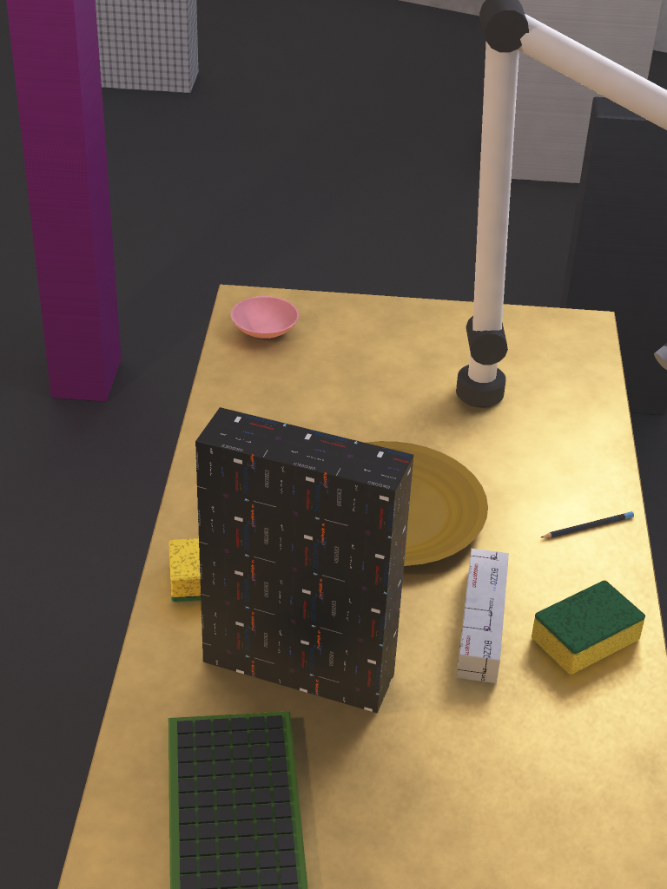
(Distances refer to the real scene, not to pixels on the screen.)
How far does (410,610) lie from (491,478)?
0.28 m

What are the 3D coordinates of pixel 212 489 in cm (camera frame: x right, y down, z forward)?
(-12.2, 4.5, 139.4)

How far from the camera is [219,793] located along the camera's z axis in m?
1.40

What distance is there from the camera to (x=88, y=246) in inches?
115.17

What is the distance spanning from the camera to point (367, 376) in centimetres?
200.6

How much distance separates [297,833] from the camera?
4.481 ft

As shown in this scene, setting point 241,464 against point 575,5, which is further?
point 575,5

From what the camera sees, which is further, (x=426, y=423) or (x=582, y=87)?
(x=582, y=87)

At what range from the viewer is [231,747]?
144.7 cm

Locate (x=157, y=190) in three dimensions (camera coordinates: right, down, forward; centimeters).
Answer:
(-50.4, -72.9, 398.6)

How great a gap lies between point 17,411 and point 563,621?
6.116 ft

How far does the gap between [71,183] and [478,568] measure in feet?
5.08

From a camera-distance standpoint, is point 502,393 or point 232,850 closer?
point 232,850

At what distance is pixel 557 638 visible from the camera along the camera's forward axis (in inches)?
61.32

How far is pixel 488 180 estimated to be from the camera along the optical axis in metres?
1.75

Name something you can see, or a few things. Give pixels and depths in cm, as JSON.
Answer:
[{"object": "box", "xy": [301, 556], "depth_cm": 140.6}, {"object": "pencil", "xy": [589, 524], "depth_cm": 175.5}]

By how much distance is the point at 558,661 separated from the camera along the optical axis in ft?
5.15

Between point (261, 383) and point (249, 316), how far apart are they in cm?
16.6
